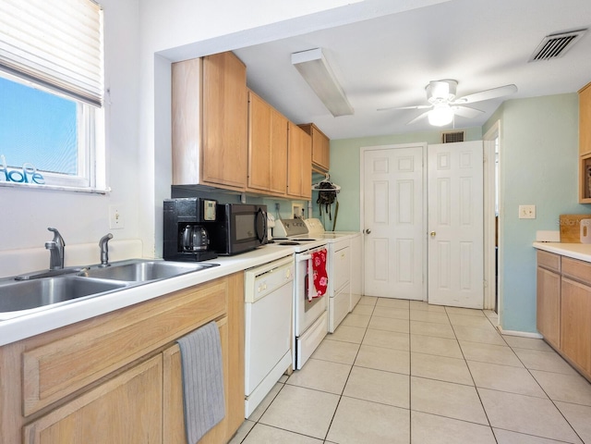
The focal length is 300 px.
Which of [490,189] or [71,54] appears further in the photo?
[490,189]

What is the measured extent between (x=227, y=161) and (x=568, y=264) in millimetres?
2634

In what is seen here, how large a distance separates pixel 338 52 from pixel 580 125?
2.39 metres

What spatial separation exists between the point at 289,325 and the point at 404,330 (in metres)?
1.47

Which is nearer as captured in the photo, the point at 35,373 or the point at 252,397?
the point at 35,373

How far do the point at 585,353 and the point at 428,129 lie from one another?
2840 millimetres

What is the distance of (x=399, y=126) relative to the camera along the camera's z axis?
12.4 ft

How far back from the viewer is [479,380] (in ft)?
6.80

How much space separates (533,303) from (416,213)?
64.3 inches

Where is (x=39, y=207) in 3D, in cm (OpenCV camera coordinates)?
(-111, -6, 129)

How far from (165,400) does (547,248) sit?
121 inches

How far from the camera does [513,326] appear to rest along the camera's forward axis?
114 inches

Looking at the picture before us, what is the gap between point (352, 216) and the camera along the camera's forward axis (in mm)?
4379

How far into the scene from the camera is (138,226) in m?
1.75

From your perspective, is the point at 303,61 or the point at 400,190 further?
the point at 400,190

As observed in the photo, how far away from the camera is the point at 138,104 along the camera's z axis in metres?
1.76

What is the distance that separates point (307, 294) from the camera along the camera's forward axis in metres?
2.33

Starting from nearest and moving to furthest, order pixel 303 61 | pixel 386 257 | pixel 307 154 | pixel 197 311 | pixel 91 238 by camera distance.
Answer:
1. pixel 197 311
2. pixel 91 238
3. pixel 303 61
4. pixel 307 154
5. pixel 386 257

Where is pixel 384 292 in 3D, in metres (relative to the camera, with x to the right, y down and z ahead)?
(1.26, 1.00, 4.22)

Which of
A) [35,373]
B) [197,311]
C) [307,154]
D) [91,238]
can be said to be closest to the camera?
[35,373]

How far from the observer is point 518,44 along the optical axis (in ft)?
6.38

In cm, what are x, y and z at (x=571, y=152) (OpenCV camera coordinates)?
(254, -64, 275)

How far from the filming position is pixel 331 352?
8.23 feet
